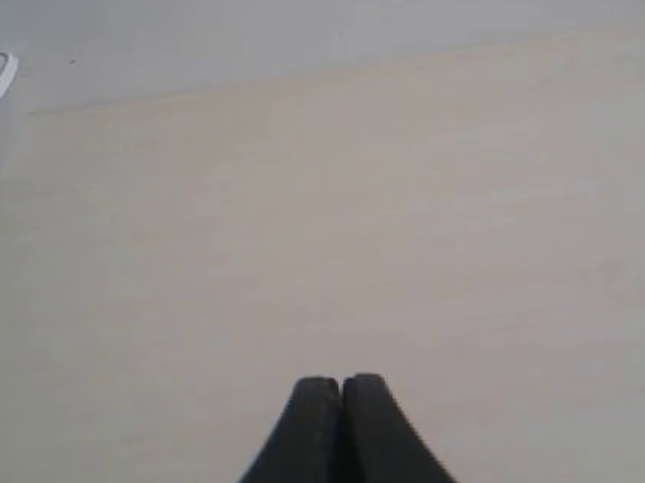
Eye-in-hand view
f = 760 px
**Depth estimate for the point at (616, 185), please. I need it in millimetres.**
The depth is 492 mm.

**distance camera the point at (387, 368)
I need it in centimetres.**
Looks like 37.7 cm.

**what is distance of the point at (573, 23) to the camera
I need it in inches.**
It's roughly 28.2 in from the lens.

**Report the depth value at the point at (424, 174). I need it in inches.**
Depth: 20.8 in.

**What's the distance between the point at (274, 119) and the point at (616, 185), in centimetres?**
approx 27.6 cm

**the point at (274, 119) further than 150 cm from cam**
No

